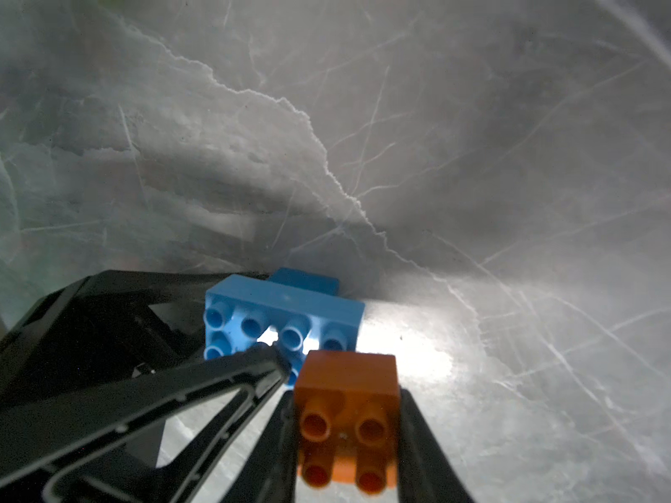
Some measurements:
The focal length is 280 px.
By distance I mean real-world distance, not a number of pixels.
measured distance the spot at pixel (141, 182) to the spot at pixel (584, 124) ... 20.8 centimeters
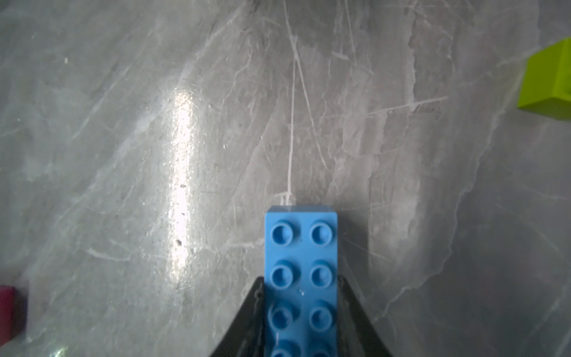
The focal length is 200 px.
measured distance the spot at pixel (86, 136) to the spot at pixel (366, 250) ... 18.5 centimeters
